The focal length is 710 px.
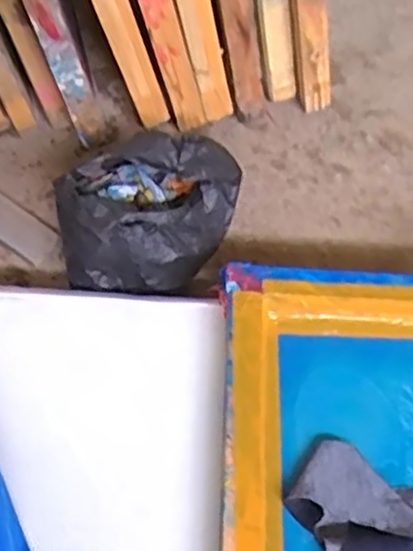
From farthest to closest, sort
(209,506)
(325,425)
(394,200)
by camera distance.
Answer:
(394,200)
(325,425)
(209,506)

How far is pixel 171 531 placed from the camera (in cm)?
60.0

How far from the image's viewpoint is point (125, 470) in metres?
0.643

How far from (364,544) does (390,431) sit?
113mm

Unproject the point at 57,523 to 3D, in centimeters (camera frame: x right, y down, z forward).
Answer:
(-13.6, 22.5, 61.7)

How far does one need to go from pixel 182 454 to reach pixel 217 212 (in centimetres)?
29.7

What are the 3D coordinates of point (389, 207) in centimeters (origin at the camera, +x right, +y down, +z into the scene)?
(23.0, -8.4, 92.4)

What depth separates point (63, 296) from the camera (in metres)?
0.757

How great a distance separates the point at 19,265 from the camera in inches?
33.42

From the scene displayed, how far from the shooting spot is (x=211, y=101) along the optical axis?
95.6cm

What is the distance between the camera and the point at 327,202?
0.930 meters

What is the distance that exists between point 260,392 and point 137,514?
15.9cm

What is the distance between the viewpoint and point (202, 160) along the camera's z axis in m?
0.751

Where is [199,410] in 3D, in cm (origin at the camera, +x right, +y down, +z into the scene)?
(-0.7, 12.9, 66.6)

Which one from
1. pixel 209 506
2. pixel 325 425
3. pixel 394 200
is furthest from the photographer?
pixel 394 200

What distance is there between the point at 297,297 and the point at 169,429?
191 mm

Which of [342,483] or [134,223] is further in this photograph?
[134,223]

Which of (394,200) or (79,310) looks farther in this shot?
(394,200)

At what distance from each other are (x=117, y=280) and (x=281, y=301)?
0.619ft

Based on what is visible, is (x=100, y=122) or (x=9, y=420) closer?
(x=9, y=420)

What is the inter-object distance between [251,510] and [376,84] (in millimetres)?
686

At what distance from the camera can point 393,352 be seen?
28.75 inches

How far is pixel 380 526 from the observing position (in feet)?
2.046
